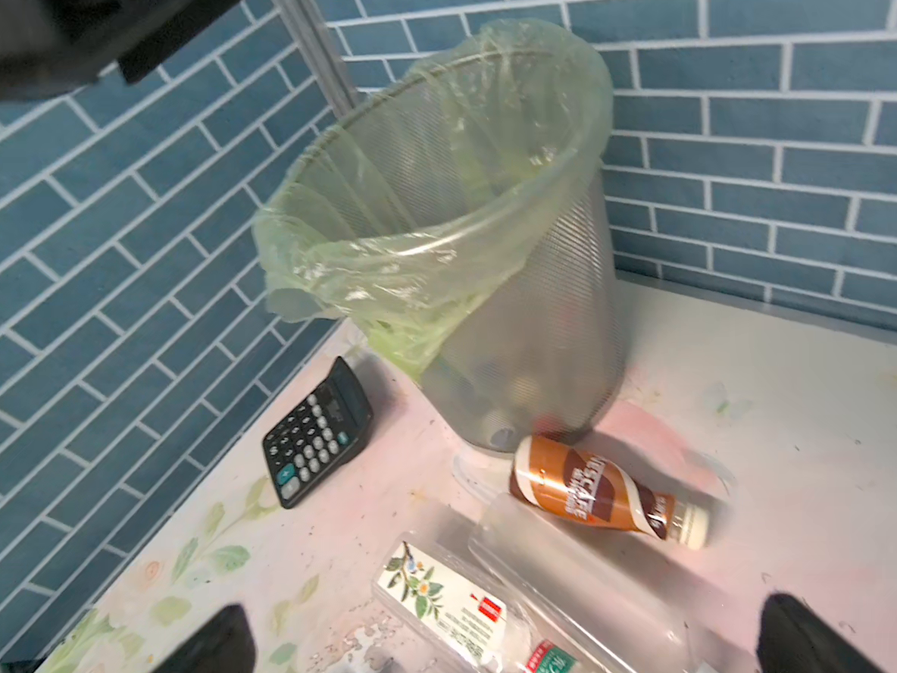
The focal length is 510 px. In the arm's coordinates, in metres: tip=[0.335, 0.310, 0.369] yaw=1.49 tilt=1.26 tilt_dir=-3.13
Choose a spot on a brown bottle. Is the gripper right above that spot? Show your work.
Brown bottle: pixel (603, 494)
Going straight down, the gripper lands: below the image
Gap right in the image: about -0.001 m
Gap up in the image: about 0.178 m
Image right, in the arm's axes = (cos(yaw), sin(yaw)) = (cos(1.49), sin(1.49)) = (0.081, 0.997)
Image up, in the arm's axes = (-sin(yaw), cos(yaw)) = (-0.997, 0.081)
Move = gap right * image right + gap up * image up = -0.001 * (0.081, 0.997) + 0.178 * (-0.997, 0.081) = (-0.178, 0.013) m
New position = tip + move = (0.335, 0.310) + (-0.178, 0.013) = (0.157, 0.323) m
Length of the move = sqrt((-0.178)^2 + 0.013^2) = 0.178 m
Lined up (within 0.02 m)? 0.178 >= 0.02, so no
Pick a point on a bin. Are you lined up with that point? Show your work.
Bin: pixel (539, 330)
Going straight down, the gripper lands: below the image
Gap right in the image: about -0.019 m
Gap up in the image: about 0.249 m
Image right, in the arm's axes = (cos(yaw), sin(yaw)) = (cos(1.49), sin(1.49)) = (0.081, 0.997)
Image up, in the arm's axes = (-sin(yaw), cos(yaw)) = (-0.997, 0.081)
Move = gap right * image right + gap up * image up = -0.019 * (0.081, 0.997) + 0.249 * (-0.997, 0.081) = (-0.250, 0.001) m
New position = tip + move = (0.335, 0.310) + (-0.250, 0.001) = (0.085, 0.311) m
Length of the move = sqrt((-0.250)^2 + 0.001^2) = 0.250 m
Lined up (within 0.02 m)? 0.250 >= 0.02, so no
